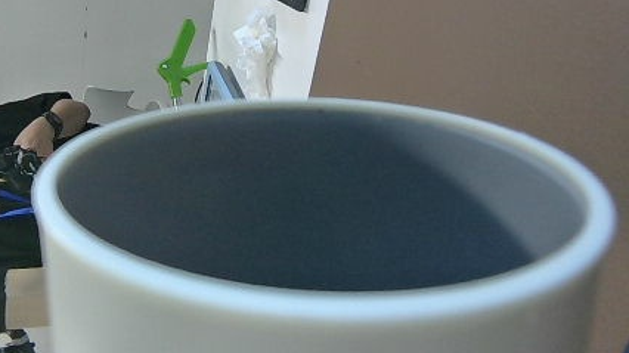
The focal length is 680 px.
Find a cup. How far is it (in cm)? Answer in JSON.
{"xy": [310, 278], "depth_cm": 14.0}
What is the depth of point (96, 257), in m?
0.085
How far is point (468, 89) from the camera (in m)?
0.459
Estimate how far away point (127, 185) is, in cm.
12.6
